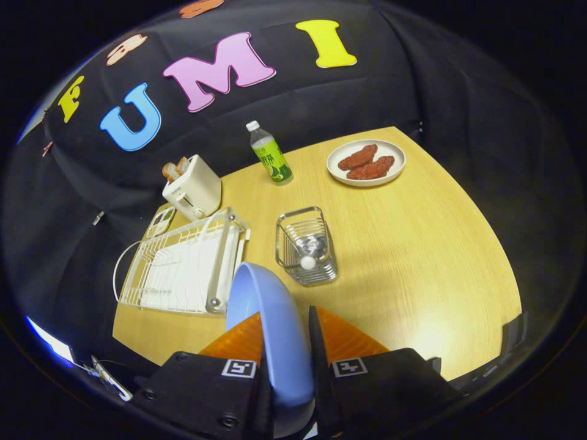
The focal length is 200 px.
Q1. Is the white dish rack at (183, 269) more than 180 millimeters from where the picture was taken? (Y/N)
A1. Y

Q2. Checking: how far is the wooden table at (418, 257) from my camera right now?
A2. 272 millimeters

Q3. How far off is the spot at pixel (260, 263) from whoever took this picture?
A3. 389 millimeters

Q4. The spot at pixel (441, 132) closer than 1000 millimeters to the lens? (Y/N)
A4. Y

Q5. Next: the spot at pixel (200, 176) or the spot at pixel (232, 343), which is closer to the camera?
A5. the spot at pixel (232, 343)

Q6. distance from camera to the spot at pixel (310, 167)?
A6. 560 millimeters

Q7. What depth does the camera see the spot at pixel (177, 115) at?
A7. 542 millimeters

Q8. For this image, determine the depth of the spot at pixel (273, 199).
A8. 518 millimeters

